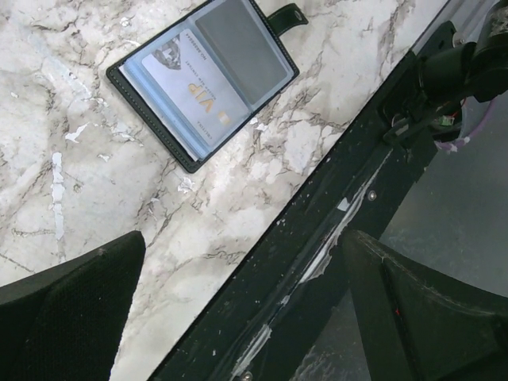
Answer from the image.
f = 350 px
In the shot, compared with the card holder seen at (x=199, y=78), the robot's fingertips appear lower.
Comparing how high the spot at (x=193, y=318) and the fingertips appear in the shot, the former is lower.
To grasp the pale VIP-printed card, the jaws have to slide left.
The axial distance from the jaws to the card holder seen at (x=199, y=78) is 17.8 centimetres.
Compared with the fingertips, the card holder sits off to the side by 4.2 centimetres left.
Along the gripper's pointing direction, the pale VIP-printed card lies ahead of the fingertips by 17.8 centimetres.
